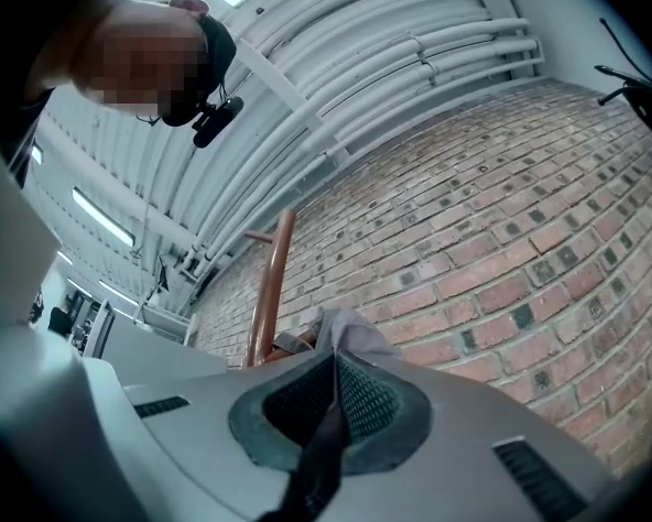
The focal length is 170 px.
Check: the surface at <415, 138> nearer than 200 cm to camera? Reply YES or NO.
YES.
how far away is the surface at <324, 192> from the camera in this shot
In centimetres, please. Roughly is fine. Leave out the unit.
102
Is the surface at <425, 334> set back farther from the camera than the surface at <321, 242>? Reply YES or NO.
NO.
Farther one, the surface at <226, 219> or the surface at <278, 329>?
surface at <226, 219>
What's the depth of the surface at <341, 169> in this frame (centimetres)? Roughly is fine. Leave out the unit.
104
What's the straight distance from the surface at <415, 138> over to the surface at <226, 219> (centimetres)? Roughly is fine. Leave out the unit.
184
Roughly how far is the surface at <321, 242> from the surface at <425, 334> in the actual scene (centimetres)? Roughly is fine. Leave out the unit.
53
